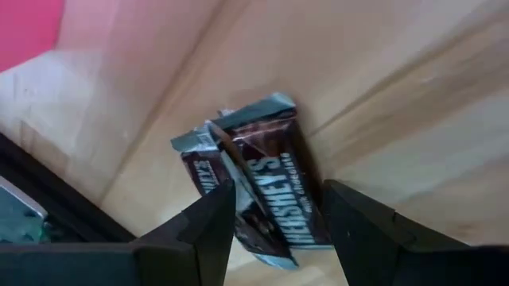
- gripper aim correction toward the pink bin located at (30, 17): 10.0 centimeters to the left and 6.9 centimeters up
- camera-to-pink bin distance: 10.1 centimeters
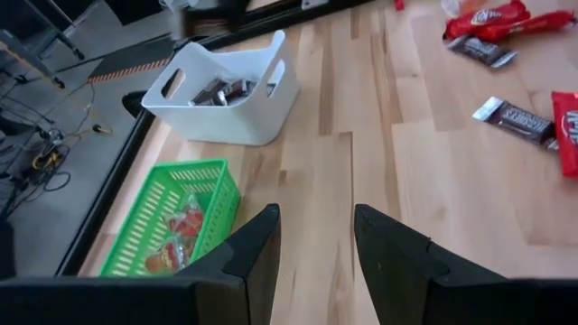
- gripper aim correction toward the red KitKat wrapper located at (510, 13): 24.0 centimeters to the right and 10.6 centimeters up
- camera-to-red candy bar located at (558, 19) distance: 30.6 centimeters
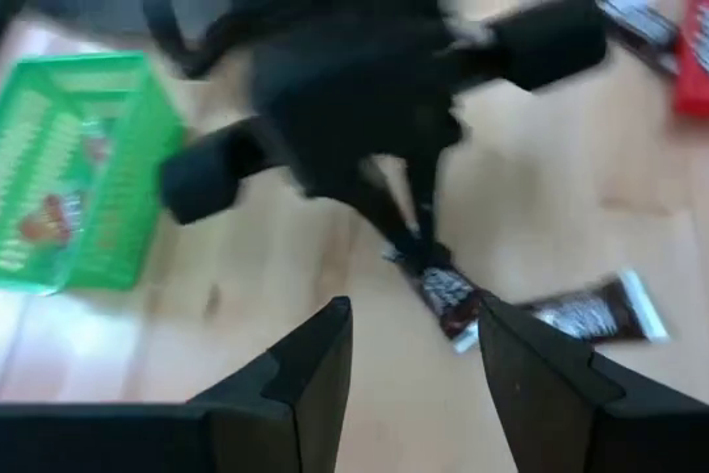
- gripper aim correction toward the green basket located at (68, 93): 22.7 centimeters to the left and 5.1 centimeters up
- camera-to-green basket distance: 29.5 centimeters
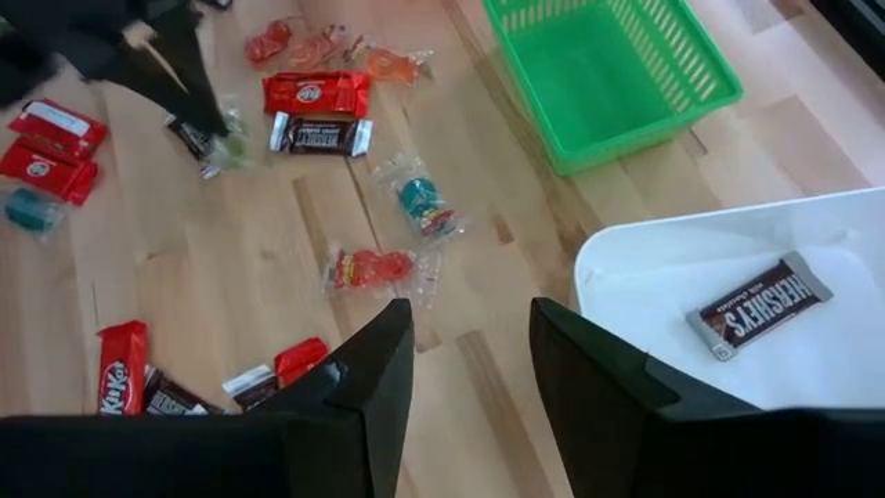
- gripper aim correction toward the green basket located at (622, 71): 12.1 centimeters to the right and 6.1 centimeters up
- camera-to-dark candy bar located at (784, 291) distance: 26.0 centimeters
